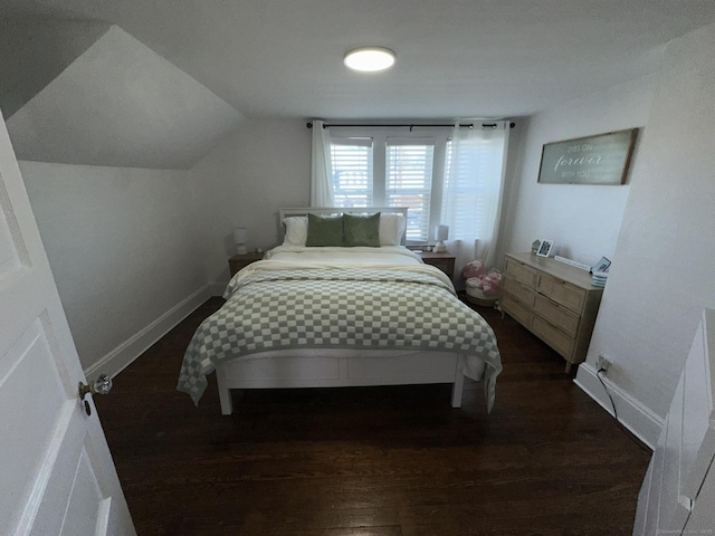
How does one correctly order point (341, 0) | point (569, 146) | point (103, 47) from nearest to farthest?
point (341, 0), point (103, 47), point (569, 146)

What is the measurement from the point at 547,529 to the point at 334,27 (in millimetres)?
2342

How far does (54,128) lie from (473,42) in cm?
225

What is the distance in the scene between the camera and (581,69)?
188 cm

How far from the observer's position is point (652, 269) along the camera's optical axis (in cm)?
158

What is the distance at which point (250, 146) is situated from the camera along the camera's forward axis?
3.38 metres

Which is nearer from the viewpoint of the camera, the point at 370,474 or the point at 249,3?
the point at 249,3

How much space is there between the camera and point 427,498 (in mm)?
1354

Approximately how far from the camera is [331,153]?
3428mm

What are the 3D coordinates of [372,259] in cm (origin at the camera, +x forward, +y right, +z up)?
(270, 14, 8)

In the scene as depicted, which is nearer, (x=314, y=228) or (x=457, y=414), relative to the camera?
(x=457, y=414)

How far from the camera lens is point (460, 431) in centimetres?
171

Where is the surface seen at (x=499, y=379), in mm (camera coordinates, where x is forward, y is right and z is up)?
(2160, 1026, -800)

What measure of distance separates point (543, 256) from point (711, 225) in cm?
147

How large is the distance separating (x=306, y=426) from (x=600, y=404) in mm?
1840

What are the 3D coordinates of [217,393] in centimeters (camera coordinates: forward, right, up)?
(199, -93, -83)

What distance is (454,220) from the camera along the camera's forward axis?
3568mm

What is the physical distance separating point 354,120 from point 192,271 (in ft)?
8.16

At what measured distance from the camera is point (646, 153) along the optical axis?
1612mm

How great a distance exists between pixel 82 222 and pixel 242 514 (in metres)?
2.04

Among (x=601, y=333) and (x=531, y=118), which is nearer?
(x=601, y=333)

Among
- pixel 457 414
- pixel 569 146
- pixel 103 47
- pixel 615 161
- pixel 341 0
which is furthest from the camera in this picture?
pixel 569 146

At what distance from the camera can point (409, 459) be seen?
153 centimetres
